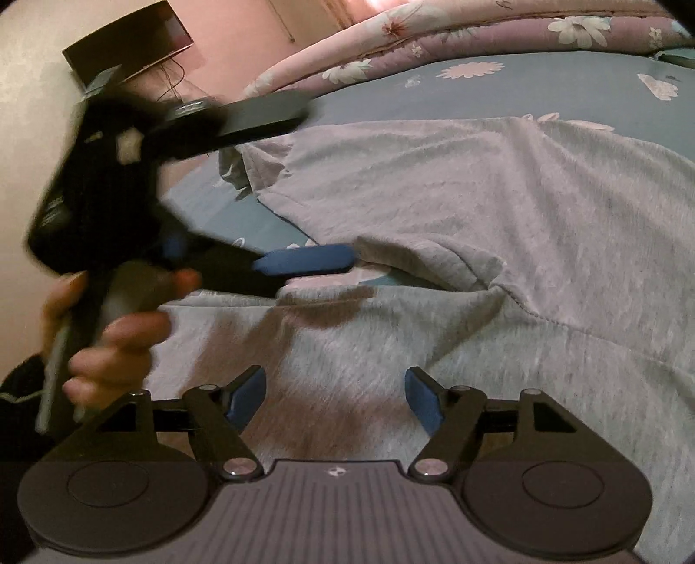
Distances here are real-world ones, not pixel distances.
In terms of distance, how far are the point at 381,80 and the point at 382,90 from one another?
149 mm

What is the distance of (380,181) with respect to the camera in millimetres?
309

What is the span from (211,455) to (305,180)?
393 mm

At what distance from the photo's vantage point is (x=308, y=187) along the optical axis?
38.4 centimetres

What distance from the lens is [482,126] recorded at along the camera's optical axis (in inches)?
11.54

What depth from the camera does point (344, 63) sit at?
0.843 meters

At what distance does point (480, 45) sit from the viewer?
1.846ft

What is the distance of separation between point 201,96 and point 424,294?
200.0 centimetres

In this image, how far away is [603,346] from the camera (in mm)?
100

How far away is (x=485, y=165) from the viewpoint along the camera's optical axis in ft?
0.816

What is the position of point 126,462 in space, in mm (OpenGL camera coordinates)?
(-44, -34, -50)

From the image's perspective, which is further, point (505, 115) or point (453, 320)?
point (505, 115)

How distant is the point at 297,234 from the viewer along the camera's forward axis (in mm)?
324

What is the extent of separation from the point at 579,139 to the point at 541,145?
0.039m

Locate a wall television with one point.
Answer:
(126, 38)

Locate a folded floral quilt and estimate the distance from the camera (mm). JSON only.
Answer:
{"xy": [477, 38], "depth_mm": 553}

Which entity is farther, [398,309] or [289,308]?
[289,308]

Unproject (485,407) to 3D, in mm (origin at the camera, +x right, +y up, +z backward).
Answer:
(42, -31, -82)

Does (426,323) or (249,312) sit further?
(249,312)
